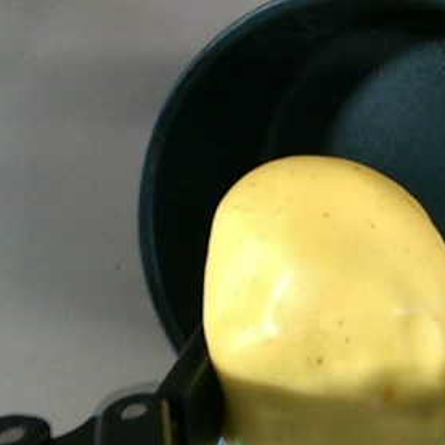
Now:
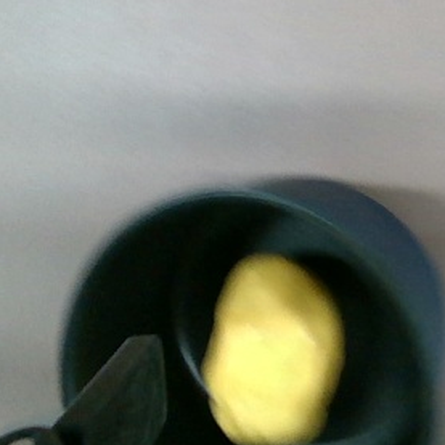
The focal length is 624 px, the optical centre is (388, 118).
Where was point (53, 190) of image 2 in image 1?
[123, 53]
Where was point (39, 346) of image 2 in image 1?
[112, 238]
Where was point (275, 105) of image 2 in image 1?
out of view
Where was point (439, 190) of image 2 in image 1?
out of view
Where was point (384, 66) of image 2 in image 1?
out of view
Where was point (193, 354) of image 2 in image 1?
hidden
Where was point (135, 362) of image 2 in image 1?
on the gripper
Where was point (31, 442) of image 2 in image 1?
on the gripper
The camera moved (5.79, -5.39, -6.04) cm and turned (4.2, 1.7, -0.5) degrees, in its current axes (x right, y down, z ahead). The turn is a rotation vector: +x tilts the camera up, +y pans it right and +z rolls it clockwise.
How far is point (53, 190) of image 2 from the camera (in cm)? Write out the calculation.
In image 1: (123, 53)
Lens distortion: small
Corrected for the turn = (123, 53) rotated by (-4.2, -1.7, 0.5) degrees = (103, 96)
Parallax in y = 96 − 190 = -94 px
Pixels from centre = 96 − 118 = -22 px
Depth = (focal length × move down − pixels from centre × move ahead) / parallax = (624 × (-5.39) − (-22) × (-6.04)) / (-94) = (-3363.36 − 132.88) / (-94) = -3496.24 / (-94) = 37.2 cm
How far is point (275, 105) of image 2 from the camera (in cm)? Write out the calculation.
In image 1: out of view, so can't triangulate
Depth by eye ≈ 33.5 cm
